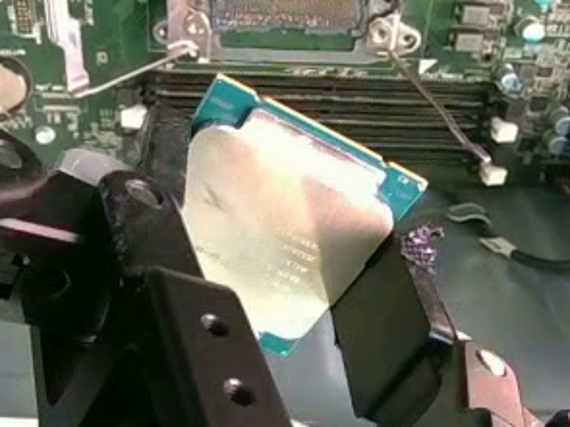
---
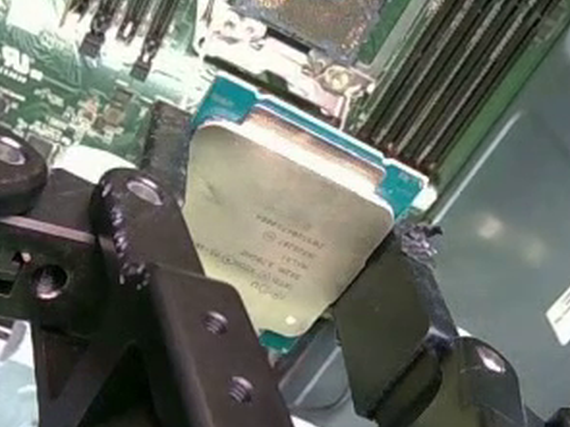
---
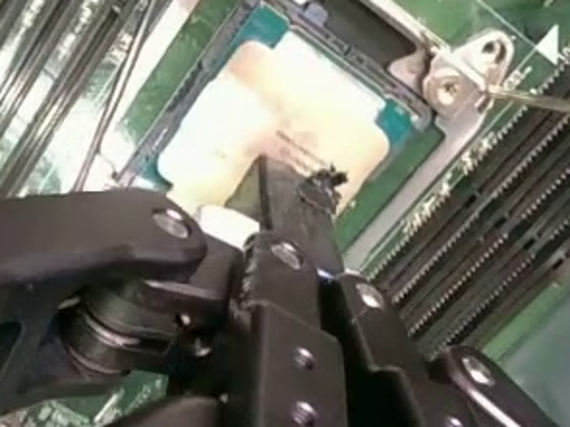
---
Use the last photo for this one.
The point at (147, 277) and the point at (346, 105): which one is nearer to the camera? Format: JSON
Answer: {"answer": "point at (147, 277)"}
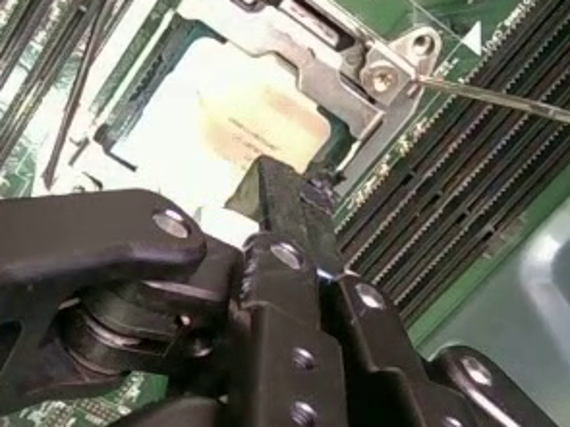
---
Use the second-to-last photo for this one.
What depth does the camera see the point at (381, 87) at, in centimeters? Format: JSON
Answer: {"answer_cm": 17.8}
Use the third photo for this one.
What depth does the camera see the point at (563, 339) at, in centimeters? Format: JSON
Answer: {"answer_cm": 20.5}
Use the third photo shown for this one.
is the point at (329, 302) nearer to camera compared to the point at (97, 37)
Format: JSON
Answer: {"answer": true}
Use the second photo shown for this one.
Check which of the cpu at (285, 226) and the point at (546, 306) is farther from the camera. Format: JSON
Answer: {"answer": "point at (546, 306)"}
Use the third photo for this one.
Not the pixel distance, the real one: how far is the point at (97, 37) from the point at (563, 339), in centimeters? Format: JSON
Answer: {"answer_cm": 14.0}
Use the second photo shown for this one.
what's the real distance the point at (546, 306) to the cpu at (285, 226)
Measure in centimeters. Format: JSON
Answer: {"answer_cm": 12.8}
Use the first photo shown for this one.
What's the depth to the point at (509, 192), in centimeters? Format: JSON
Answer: {"answer_cm": 33.9}
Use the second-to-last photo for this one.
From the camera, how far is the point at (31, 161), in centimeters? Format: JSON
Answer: {"answer_cm": 18.1}
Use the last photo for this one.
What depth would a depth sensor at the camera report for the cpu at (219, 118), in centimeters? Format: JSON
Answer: {"answer_cm": 19.5}
